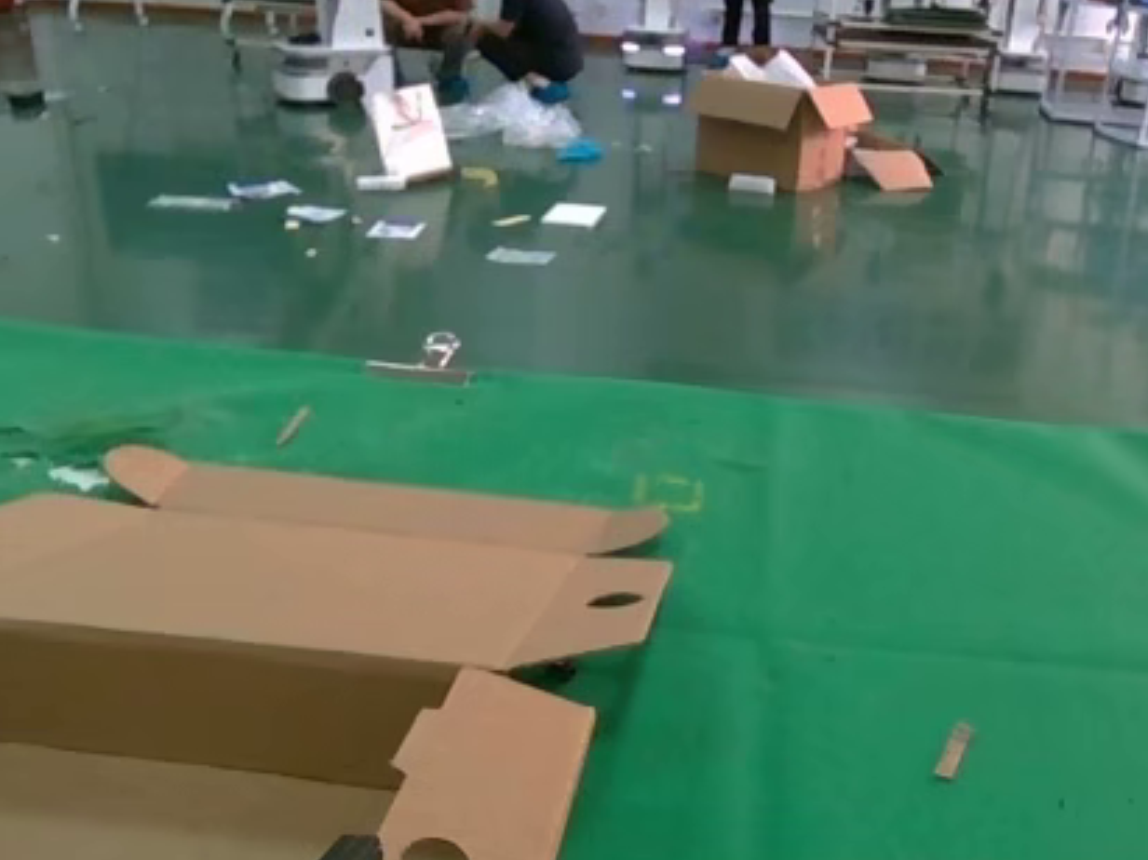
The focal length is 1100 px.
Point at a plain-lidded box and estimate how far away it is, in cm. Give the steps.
Location: (772, 129)
Edges: (699, 127), (844, 140)
Size in pixels = sqrt((844 - 699)^2 + (140 - 127)^2) = 146 px
Physical size: about 55.1 cm
Depth = focal length * physical size / size in pixels = 1100 * 55.1 / 146 = 415.1 cm
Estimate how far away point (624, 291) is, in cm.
312.2
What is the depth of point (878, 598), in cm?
54.5
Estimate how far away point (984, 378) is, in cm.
272.6
